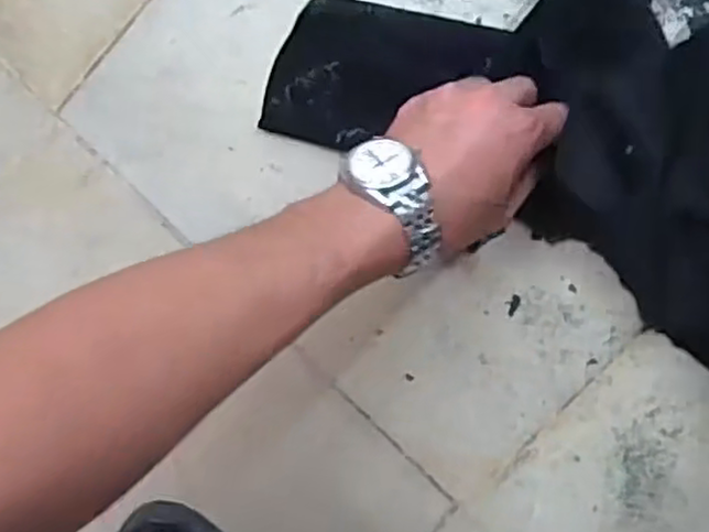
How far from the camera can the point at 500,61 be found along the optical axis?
18.36 inches

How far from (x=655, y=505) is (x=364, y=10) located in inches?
15.09

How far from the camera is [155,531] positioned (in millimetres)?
593

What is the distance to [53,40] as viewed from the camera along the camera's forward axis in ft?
1.781

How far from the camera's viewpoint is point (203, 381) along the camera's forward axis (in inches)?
12.78

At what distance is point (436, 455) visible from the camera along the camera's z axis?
55.7 cm

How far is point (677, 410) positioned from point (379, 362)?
0.202m

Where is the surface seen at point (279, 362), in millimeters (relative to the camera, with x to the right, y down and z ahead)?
(-51, 64, 558)

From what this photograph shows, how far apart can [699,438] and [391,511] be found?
21.8 cm

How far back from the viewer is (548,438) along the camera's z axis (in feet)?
1.757

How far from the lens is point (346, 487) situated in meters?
0.574

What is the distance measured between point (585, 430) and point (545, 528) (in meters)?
0.074

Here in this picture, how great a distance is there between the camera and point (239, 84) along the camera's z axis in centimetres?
52.5

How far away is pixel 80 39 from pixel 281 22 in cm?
14.7

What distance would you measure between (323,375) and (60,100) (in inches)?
10.80

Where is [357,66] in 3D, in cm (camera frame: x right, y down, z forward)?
(0.3, -13.1, 48.2)

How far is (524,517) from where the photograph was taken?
1.797 ft

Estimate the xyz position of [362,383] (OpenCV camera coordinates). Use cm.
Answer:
(0.8, 7.9, 55.7)
